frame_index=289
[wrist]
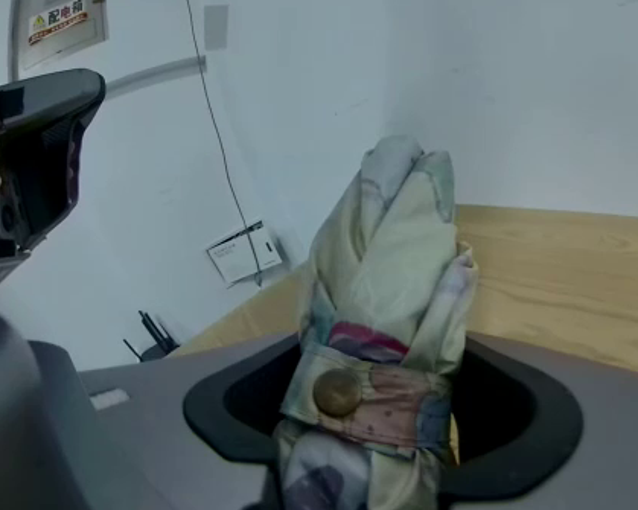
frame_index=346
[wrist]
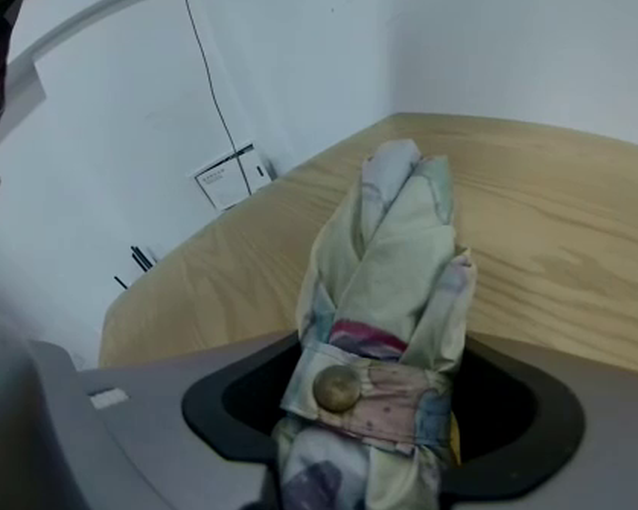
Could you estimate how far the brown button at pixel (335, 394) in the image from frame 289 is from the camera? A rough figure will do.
It's roughly 3 inches from the lens.
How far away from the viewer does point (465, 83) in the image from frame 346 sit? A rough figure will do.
The camera is 10 inches from point (465, 83) in the image from frame 346.
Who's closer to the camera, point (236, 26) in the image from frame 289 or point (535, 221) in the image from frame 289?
It's point (535, 221) in the image from frame 289.
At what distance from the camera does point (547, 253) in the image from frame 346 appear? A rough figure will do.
Depth: 4 inches.
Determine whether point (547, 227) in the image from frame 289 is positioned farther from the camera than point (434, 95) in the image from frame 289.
No.
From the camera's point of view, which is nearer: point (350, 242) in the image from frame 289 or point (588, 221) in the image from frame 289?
The nearer one is point (350, 242) in the image from frame 289.
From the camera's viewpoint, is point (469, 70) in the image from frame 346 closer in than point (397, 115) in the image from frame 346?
Yes.
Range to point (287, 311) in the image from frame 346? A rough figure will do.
7 inches from the camera.
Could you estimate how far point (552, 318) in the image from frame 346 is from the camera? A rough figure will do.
It's about 3 inches away.
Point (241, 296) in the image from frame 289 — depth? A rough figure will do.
It's 49 inches away.
